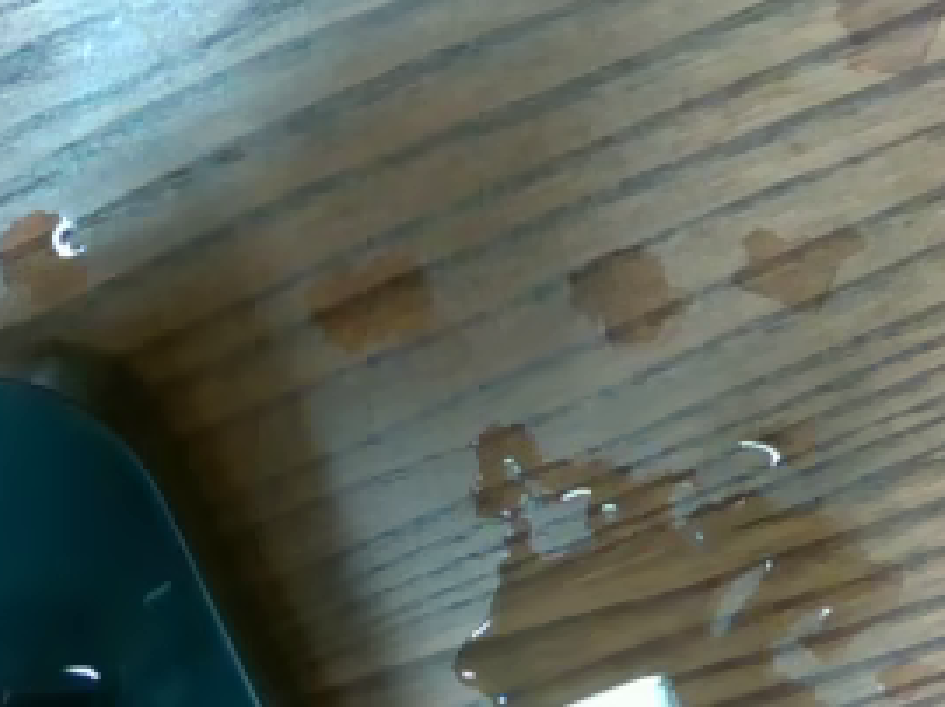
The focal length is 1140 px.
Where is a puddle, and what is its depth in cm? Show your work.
Position in the image: (631, 638)
Edge pixels: (456, 664), (822, 700)
Span in pixels = sqrt((822 - 456)^2 + (700 - 664)^2) = 368 px
True span: about 7.0 cm
Depth = focal length * true span / span in pixels = 1140 * 7.0 / 368 = 21.7 cm
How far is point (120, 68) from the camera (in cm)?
17.6
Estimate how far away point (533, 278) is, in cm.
19.0
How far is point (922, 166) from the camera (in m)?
0.193
